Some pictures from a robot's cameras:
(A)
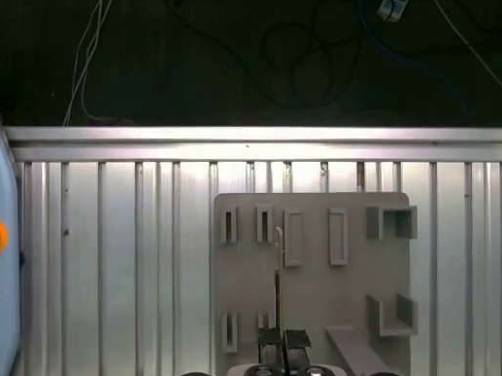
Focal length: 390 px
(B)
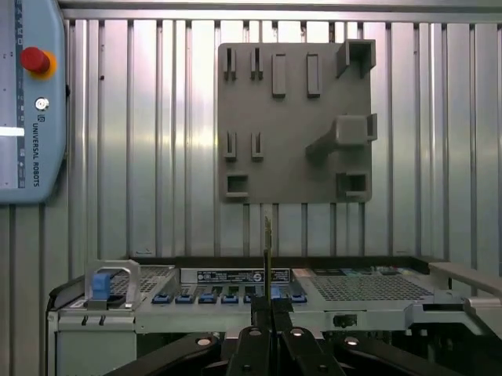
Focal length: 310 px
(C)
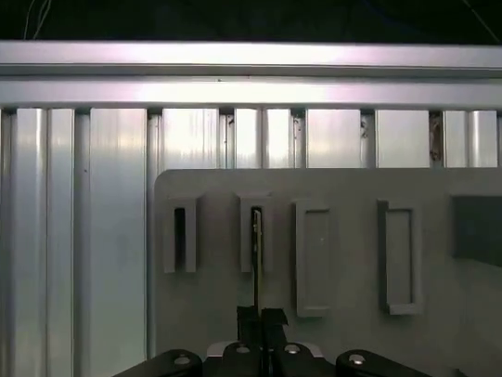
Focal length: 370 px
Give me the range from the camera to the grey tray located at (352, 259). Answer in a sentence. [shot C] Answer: The depth is 19.9 centimetres.
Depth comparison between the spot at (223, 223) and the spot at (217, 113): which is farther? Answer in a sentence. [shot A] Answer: It would be the spot at (217, 113).
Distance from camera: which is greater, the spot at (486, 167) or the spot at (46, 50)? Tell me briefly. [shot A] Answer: Looks like the spot at (46, 50).
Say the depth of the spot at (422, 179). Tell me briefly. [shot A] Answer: Depth: 41.6 centimetres.
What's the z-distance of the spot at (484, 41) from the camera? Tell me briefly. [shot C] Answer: Depth: 108.6 centimetres.
